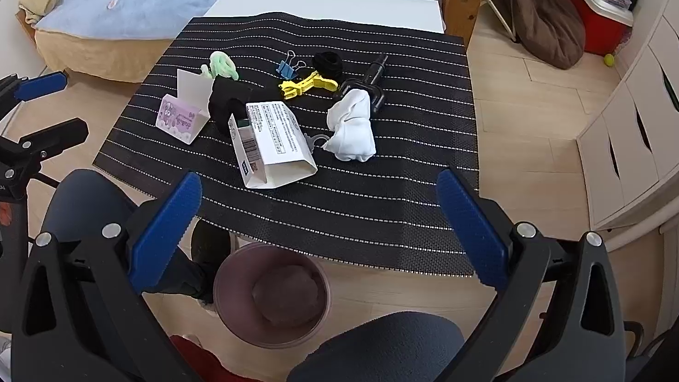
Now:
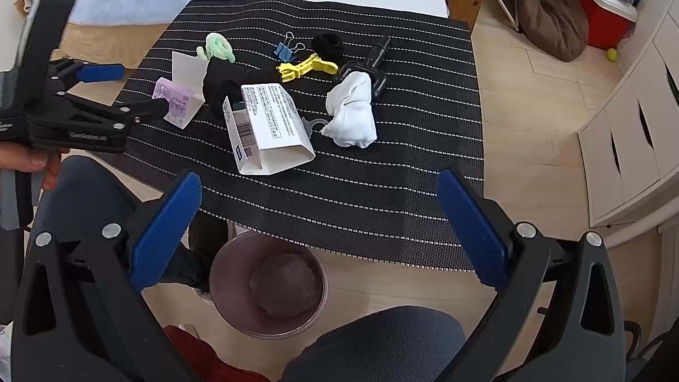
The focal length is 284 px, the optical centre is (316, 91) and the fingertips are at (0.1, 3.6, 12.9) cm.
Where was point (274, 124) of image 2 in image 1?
[278, 140]
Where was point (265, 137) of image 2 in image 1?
[270, 153]
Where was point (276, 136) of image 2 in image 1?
[280, 151]
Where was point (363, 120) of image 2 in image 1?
[363, 135]
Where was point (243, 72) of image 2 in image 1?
[247, 89]
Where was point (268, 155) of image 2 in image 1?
[273, 170]
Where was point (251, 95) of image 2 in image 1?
[256, 113]
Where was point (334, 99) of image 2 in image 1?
[335, 115]
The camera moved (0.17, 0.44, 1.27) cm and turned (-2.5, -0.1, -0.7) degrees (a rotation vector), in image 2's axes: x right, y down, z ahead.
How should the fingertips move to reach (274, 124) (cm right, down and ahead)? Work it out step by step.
In image 1: (278, 140)
Lens distortion: small
Without the rotation = (278, 140) rotated by (2.5, 0.1, 0.7) degrees = (278, 127)
Shift in x = 278 - 274 = 4 px, too small to triangulate
Depth ≈ 21.3 cm
Right of the camera = (x - centre x) × depth / focal length = (274 - 316) × 21.3 / 284 = -3.1 cm
Down from the camera = (y - centre y) × depth / focal length = (124 - 91) × 21.3 / 284 = 2.5 cm
Offset = (right, down, depth) - fingertips = (-3.1, 2.5, 21.3) - (0.1, 3.6, 12.9) = (-3.2, -1.1, 8.4) cm
Between the fingers? no
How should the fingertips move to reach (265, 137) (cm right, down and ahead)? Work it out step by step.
In image 1: (270, 153)
Lens distortion: small
Without the rotation = (270, 153) rotated by (2.5, 0.1, 0.7) degrees = (270, 140)
Shift in x = 270 - 265 = 5 px, too small to triangulate
Depth ≈ 20.2 cm
Right of the camera = (x - centre x) × depth / focal length = (265 - 316) × 20.2 / 284 = -3.6 cm
Down from the camera = (y - centre y) × depth / focal length = (137 - 91) × 20.2 / 284 = 3.3 cm
Offset = (right, down, depth) - fingertips = (-3.6, 3.3, 20.2) - (0.1, 3.6, 12.9) = (-3.7, -0.3, 7.3) cm
Between the fingers? no
